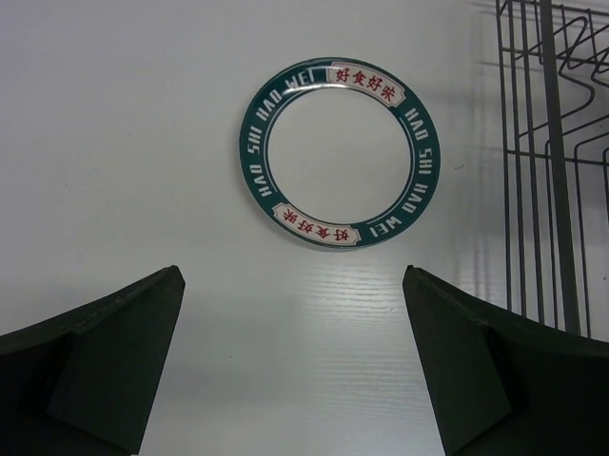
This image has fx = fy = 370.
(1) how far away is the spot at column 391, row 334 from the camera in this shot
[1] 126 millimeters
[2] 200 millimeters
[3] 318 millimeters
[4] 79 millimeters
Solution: [3]
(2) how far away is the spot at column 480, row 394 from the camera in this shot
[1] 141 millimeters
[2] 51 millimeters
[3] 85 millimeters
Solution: [3]
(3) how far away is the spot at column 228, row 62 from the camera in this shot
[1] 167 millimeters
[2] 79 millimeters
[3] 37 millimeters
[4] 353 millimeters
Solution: [4]
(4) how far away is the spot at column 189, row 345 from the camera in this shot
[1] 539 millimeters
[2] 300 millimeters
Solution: [2]
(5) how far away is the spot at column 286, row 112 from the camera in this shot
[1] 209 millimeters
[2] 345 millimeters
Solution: [2]
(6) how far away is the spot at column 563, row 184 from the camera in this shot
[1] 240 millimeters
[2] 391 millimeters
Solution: [1]
